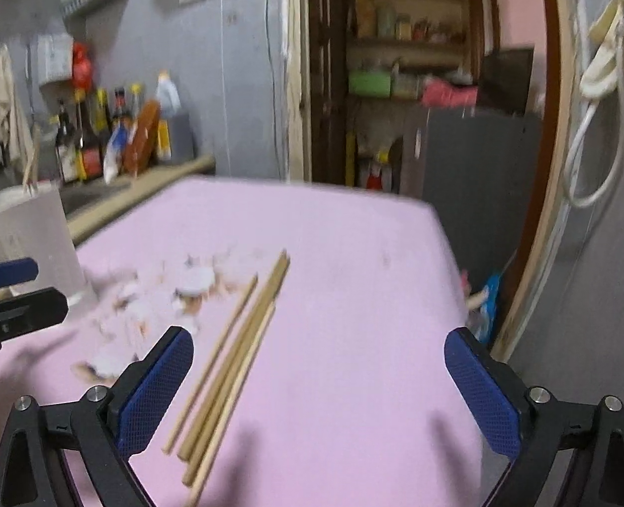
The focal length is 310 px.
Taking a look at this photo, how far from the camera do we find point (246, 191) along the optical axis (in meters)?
0.49

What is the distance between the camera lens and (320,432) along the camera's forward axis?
0.16 m

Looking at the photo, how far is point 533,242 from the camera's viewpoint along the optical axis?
2.380 feet

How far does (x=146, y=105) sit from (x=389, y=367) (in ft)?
2.66

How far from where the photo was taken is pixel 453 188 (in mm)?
1013

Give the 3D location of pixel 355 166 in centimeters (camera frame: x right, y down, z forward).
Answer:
(26.2, -52.4, 179.1)

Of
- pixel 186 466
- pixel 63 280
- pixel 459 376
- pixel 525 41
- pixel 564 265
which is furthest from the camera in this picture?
pixel 525 41

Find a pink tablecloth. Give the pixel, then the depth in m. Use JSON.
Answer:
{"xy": [344, 283], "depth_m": 0.283}

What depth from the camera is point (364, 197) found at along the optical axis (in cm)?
47.1

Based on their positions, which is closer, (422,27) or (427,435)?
(427,435)

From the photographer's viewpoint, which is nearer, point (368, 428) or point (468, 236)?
point (368, 428)

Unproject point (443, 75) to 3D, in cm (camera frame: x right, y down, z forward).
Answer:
(80.5, -107.9, 151.3)

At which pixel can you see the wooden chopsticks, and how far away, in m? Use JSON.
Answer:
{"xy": [229, 367], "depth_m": 0.199}

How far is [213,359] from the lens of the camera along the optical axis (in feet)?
0.68

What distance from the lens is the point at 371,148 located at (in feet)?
6.25

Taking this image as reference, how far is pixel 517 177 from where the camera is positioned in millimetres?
942

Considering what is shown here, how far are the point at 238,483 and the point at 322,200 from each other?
0.39 m

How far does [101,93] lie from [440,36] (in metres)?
1.84

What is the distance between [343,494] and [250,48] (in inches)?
31.89
